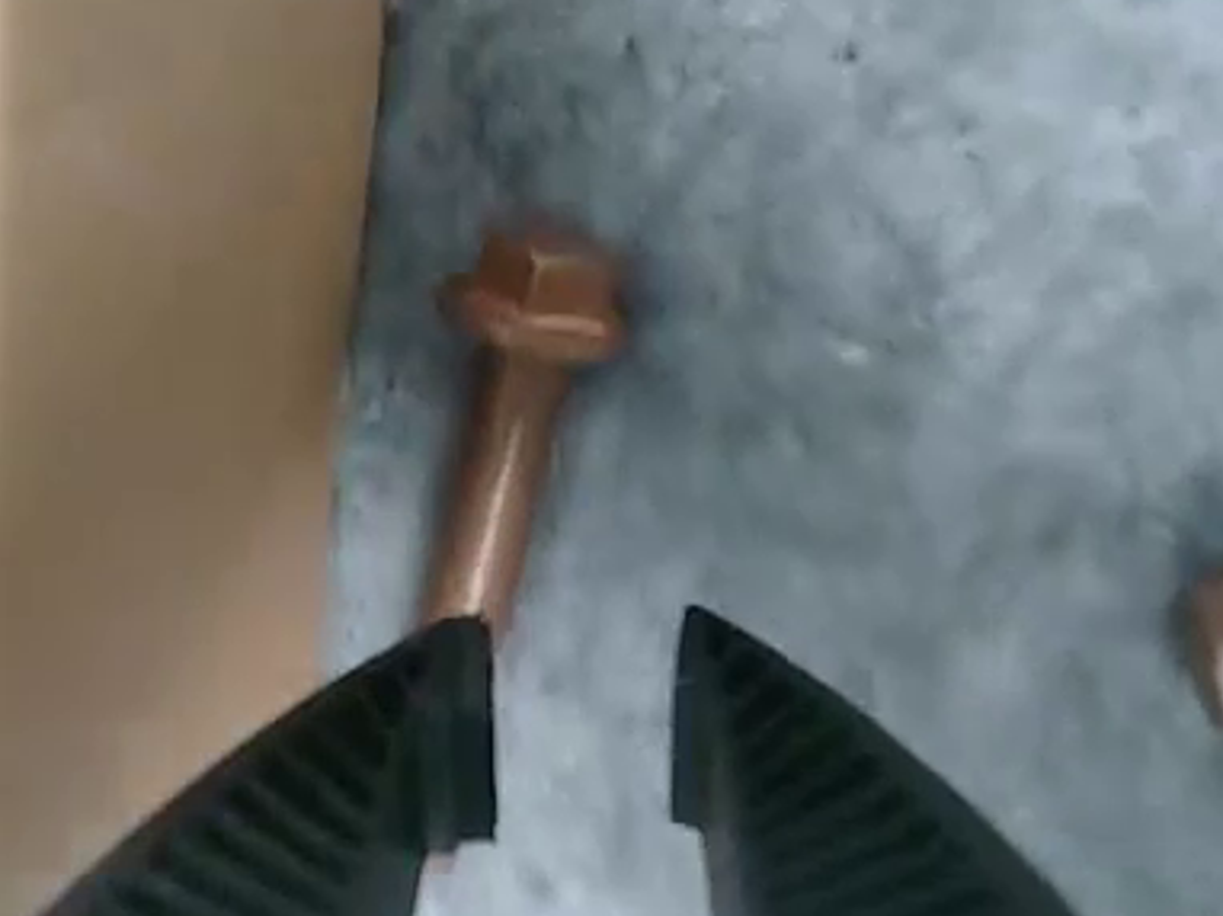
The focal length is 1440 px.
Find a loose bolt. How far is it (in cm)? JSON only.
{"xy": [510, 417], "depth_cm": 14.6}
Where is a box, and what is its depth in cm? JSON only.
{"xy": [132, 350], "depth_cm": 11.5}
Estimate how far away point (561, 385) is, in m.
0.147
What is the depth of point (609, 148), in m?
0.151
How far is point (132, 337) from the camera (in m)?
0.115
